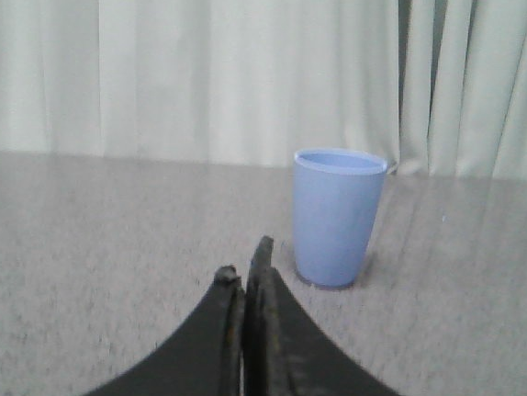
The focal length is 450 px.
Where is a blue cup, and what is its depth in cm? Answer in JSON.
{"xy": [338, 182], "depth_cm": 35.6}
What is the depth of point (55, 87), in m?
0.750
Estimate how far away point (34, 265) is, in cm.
39.9
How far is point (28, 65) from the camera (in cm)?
73.8
